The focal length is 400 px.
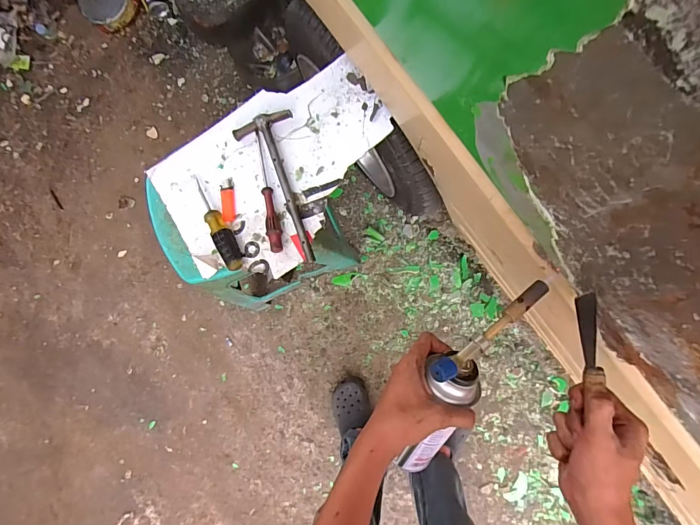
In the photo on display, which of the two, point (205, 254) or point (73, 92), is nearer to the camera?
point (205, 254)

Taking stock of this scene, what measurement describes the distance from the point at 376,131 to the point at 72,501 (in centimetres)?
141.6

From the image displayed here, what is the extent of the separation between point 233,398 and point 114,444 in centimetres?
40.6

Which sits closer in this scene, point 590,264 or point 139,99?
point 590,264

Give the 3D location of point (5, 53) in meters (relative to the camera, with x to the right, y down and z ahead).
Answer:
(-1.127, -0.686, 1.252)

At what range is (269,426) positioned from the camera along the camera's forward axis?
111.0 cm

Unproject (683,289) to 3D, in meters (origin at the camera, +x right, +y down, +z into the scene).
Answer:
(0.225, 0.018, 0.279)

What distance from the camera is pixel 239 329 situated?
3.725 feet

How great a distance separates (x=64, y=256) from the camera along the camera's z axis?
3.951ft

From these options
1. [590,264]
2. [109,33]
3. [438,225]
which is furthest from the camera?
[109,33]

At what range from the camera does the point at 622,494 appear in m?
0.35

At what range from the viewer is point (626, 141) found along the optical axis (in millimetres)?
238

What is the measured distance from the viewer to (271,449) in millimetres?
1107

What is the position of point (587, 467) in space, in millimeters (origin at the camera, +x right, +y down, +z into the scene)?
(207, 179, 355)

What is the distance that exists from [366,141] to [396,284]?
538 millimetres

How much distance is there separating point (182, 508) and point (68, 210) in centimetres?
97.8

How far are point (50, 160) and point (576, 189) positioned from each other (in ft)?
4.85

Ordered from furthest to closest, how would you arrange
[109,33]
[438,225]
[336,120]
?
[109,33] → [438,225] → [336,120]

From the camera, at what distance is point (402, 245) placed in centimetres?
109.7

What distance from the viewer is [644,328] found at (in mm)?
360

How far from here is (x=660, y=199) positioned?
0.24 metres

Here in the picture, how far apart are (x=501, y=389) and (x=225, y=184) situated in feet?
2.80

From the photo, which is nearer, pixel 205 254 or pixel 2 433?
pixel 205 254
